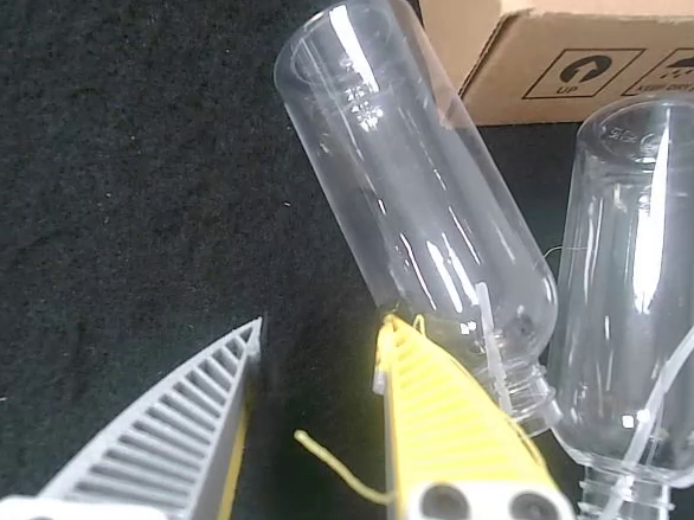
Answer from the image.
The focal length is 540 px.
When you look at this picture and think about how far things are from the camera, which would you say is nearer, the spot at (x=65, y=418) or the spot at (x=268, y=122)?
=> spot at (x=65, y=418)
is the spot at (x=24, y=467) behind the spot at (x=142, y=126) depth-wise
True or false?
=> False.
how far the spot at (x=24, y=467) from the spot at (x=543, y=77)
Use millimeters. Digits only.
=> 191
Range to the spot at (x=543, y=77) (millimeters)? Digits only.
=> 168
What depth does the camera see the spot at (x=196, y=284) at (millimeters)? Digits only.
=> 169
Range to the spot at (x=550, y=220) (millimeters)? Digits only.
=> 193
